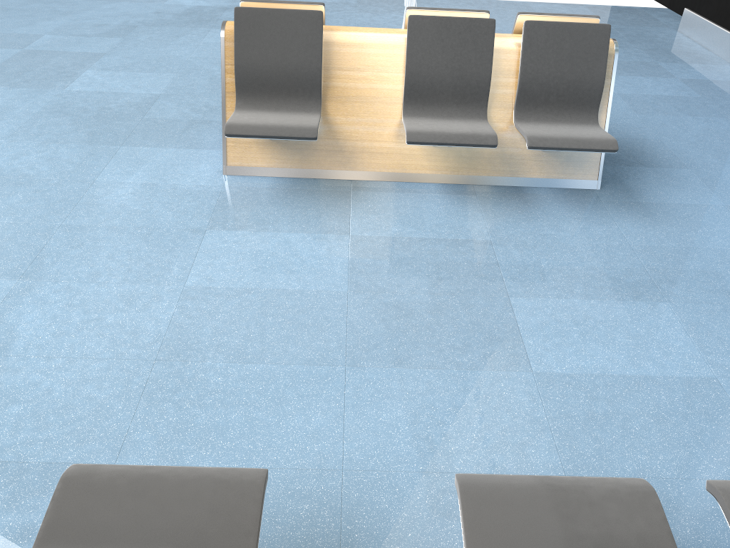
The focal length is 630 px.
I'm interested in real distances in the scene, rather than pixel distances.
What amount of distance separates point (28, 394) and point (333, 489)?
1.18m

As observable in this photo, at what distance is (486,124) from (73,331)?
2390 mm

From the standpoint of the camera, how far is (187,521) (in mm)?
1450

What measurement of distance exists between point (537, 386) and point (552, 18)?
235 cm

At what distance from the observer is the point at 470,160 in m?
3.79

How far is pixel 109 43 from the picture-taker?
587cm

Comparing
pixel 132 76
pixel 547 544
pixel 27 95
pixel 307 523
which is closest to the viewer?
pixel 547 544

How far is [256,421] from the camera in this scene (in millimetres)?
2223

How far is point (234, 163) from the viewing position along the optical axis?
3764 mm

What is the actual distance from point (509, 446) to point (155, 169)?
268 centimetres

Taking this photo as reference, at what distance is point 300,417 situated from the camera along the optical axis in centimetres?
225

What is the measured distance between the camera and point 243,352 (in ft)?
8.25

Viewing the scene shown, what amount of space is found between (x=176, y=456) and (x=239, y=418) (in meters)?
0.25

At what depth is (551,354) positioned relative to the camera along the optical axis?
102 inches

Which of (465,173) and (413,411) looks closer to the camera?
(413,411)

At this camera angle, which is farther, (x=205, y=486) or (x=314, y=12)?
(x=314, y=12)

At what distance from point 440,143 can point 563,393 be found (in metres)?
1.54

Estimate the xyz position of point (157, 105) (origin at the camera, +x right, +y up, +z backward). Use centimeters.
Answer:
(-152, 123, -464)

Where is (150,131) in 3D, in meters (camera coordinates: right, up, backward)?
(-1.45, 0.96, -4.25)

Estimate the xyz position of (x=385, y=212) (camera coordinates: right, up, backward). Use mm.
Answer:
(112, 341, -3494)

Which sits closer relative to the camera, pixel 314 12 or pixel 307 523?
pixel 307 523

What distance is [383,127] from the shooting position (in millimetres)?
3726

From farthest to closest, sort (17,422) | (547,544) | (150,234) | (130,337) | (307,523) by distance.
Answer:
(150,234), (130,337), (17,422), (307,523), (547,544)
